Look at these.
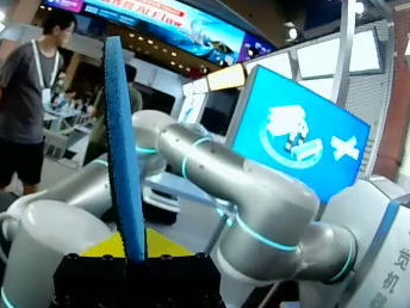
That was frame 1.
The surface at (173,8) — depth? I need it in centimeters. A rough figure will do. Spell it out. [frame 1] Five hundred ninety-one centimetres.
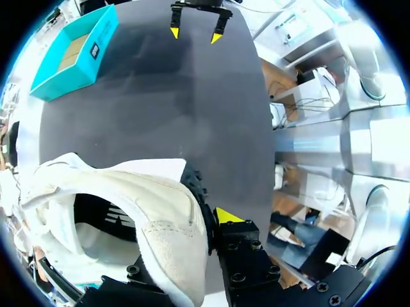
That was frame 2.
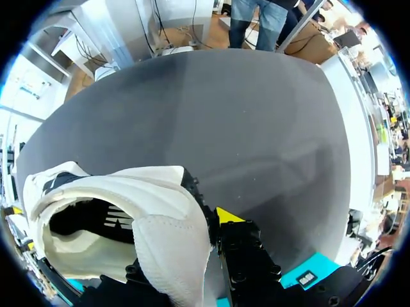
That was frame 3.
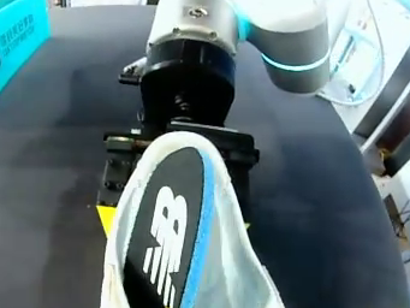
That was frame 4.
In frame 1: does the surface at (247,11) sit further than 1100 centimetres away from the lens No.
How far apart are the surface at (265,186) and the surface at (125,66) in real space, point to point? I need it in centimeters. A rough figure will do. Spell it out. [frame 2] Sixty-seven centimetres.
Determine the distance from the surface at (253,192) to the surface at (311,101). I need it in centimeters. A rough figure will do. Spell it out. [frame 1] One hundred forty-one centimetres.
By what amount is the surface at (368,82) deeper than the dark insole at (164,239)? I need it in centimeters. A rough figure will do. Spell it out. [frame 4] One hundred eighty-seven centimetres.
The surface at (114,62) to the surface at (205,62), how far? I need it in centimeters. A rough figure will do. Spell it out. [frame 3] Fifty-four centimetres.
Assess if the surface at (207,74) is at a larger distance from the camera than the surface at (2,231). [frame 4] No.
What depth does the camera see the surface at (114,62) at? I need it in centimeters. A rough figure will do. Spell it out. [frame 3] Forty-three centimetres.
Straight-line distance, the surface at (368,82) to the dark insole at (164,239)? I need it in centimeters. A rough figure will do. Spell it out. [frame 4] Two hundred fifty-seven centimetres.
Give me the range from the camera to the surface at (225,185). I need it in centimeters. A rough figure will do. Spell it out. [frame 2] Forty-two centimetres.
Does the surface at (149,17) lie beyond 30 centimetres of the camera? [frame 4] Yes.
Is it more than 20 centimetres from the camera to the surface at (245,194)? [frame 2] Yes.
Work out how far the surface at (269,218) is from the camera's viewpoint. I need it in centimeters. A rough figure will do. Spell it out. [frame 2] Forty-eight centimetres.
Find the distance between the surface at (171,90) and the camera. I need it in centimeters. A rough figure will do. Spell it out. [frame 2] Thirty-seven centimetres.
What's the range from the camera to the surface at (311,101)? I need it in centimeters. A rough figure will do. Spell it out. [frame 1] One hundred fifty-seven centimetres.
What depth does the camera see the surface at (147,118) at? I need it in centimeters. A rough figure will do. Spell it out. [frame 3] Twenty-three centimetres.
